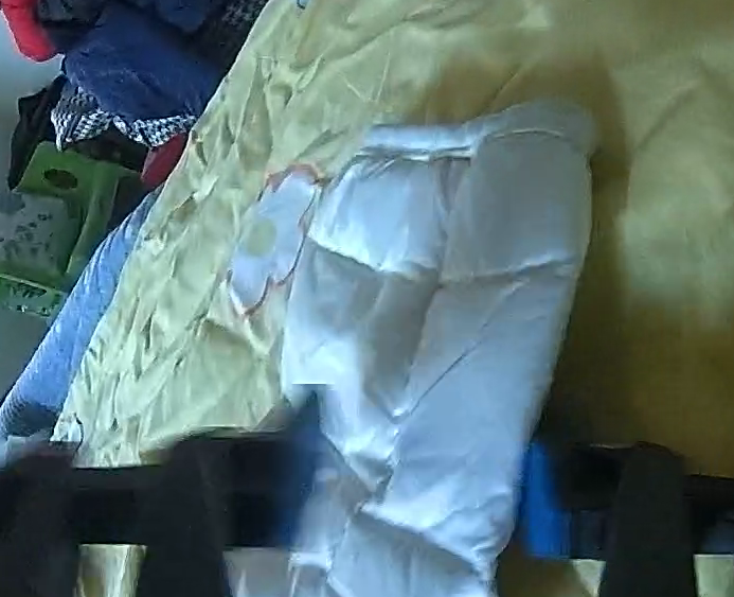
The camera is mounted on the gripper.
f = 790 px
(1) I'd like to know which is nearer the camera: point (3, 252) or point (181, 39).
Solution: point (181, 39)
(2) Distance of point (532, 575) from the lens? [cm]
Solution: 12.0
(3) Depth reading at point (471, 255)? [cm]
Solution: 13.0
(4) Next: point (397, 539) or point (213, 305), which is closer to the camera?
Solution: point (397, 539)
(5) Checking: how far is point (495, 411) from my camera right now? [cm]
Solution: 11.7
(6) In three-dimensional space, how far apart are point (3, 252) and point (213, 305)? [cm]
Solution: 184.5
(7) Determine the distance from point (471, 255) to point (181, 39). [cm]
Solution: 116.0
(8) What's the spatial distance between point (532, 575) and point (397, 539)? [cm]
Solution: 2.2
